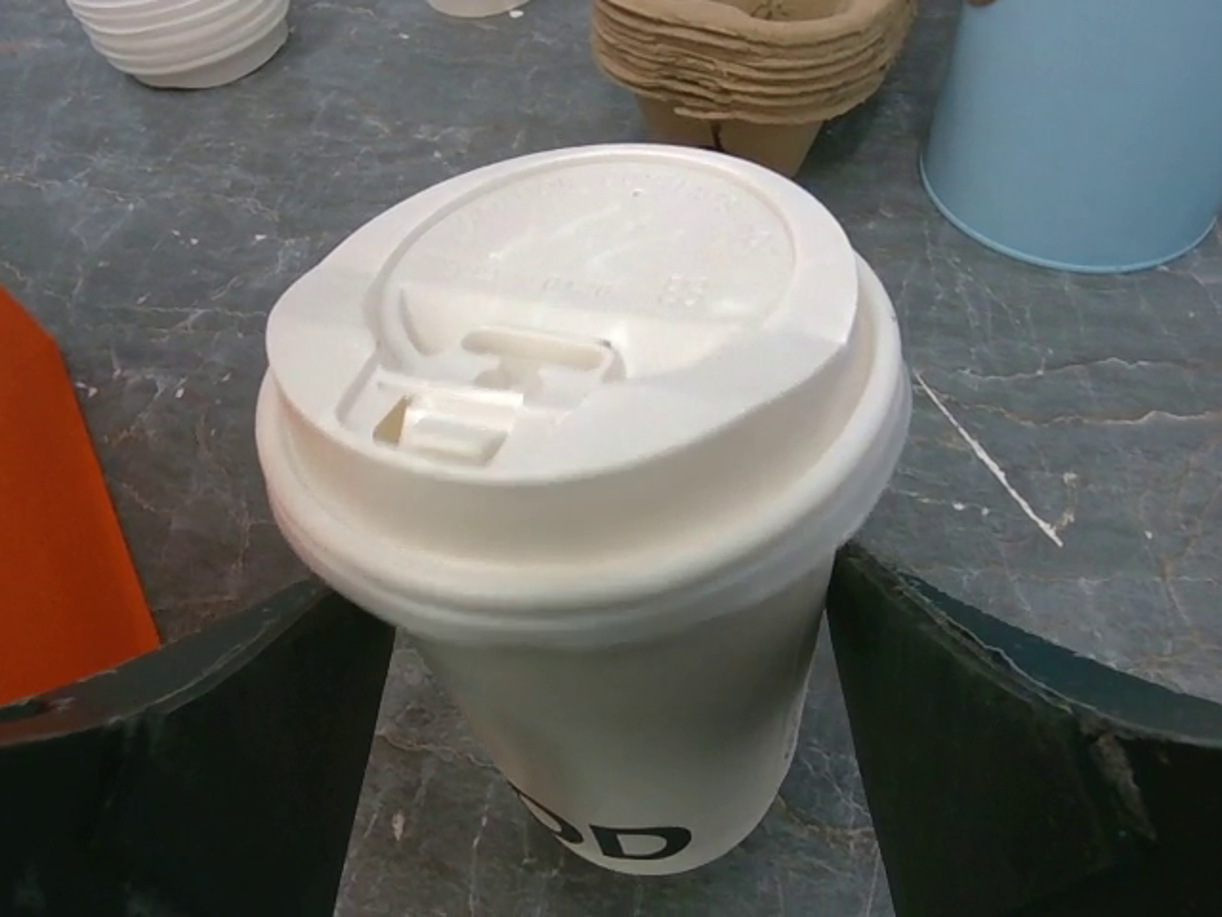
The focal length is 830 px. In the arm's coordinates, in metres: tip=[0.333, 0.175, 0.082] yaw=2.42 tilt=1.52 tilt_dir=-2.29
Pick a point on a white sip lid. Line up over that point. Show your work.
White sip lid: at (579, 409)
Going straight down, the gripper lands at: (609, 554)
Offset right in the image ≈ 0.000 m
Offset up in the image ≈ -0.016 m, after correcting for the viewing angle (in raw pixels, the point is above the landing spot)
Image right, in the arm's axes = (cos(yaw), sin(yaw)) = (cos(2.42), sin(2.42)) = (-0.751, 0.661)
Image up, in the arm's axes = (-sin(yaw), cos(yaw)) = (-0.661, -0.751)
Move = offset right × image right + offset up × image up = 0.000 × (-0.751, 0.661) + (-0.016) × (-0.661, -0.751) = (0.011, 0.012) m
Target = tip + move = (0.333, 0.175) + (0.011, 0.012) = (0.344, 0.187) m
Distance to move = √(0.011² + 0.012²) = 0.016 m
Lined up before moving (within 0.02 m)? 0.016 < 0.02, so yes
